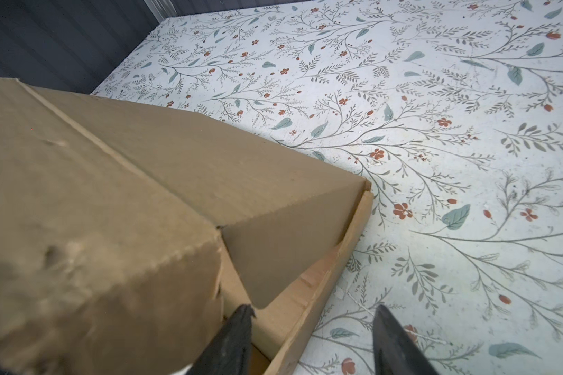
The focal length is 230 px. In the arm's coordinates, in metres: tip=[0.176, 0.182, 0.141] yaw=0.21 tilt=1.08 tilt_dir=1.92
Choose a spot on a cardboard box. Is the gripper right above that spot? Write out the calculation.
Cardboard box: at (161, 219)
Going straight down, the gripper lands at: (346, 335)
Gap right in the picture ≈ -0.041 m
Gap up in the picture ≈ 0.024 m
Picture right, in the arm's axes = (cos(yaw), sin(yaw)) = (cos(0.21), sin(0.21)) = (0.978, 0.208)
Picture up, in the arm's axes = (-sin(yaw), cos(yaw)) = (-0.208, 0.978)
Move = gap right × picture right + gap up × picture up = -0.041 × (0.978, 0.208) + 0.024 × (-0.208, 0.978) = (-0.045, 0.015) m
Goal = tip + move = (0.176, 0.182) + (-0.045, 0.015) = (0.131, 0.197) m
Distance to move = √((-0.045)² + 0.015²) = 0.047 m
Lined up (within 0.02 m)? 0.047 ≥ 0.02, so no
